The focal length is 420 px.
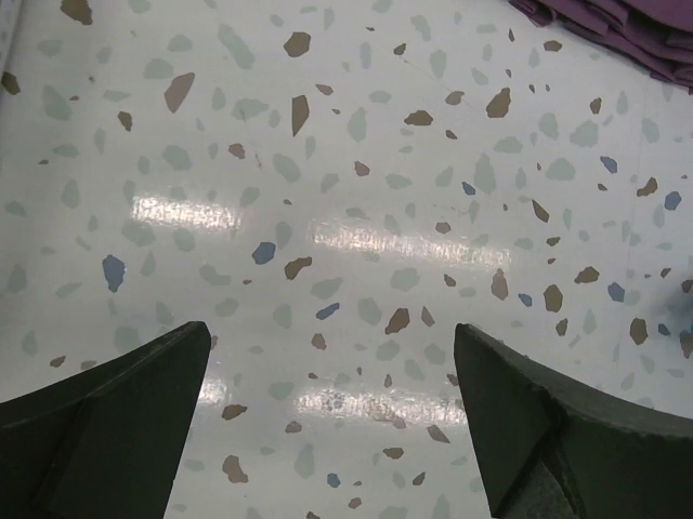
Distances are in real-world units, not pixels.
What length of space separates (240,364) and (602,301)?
0.249 m

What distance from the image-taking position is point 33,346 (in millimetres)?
241

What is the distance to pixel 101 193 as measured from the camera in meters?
0.248

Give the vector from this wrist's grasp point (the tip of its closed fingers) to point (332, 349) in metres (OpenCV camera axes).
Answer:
(-0.005, 0.030, 0.118)

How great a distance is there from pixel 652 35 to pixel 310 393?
0.331 metres

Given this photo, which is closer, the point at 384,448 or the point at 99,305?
the point at 99,305

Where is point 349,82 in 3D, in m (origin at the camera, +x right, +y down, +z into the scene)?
(-0.003, -0.116, 0.271)

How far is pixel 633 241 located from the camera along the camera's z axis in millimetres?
299

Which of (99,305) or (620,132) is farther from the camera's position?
(620,132)

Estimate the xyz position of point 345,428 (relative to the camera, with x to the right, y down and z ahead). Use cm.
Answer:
(-0.5, 10.5, 26.6)

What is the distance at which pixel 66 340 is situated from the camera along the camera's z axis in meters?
0.244

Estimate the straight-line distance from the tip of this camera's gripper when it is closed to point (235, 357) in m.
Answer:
0.131

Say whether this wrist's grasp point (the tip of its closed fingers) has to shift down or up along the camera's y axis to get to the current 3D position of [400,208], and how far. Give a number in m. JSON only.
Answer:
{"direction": "up", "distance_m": 0.060}

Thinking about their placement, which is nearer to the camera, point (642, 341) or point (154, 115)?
point (154, 115)

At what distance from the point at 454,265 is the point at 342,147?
0.106 meters

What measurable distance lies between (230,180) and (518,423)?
0.219 meters

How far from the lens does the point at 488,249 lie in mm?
283

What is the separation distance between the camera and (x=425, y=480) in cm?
27.3

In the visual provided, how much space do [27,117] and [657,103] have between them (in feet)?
1.370

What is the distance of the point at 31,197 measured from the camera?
0.796 feet

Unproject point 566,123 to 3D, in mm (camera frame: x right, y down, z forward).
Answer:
(150, -98, 293)

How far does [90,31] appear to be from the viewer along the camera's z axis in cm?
24.9

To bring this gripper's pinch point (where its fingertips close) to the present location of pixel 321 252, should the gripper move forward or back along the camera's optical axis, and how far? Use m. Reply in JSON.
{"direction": "forward", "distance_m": 0.118}

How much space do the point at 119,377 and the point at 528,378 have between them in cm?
9.0

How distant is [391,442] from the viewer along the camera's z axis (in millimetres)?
270
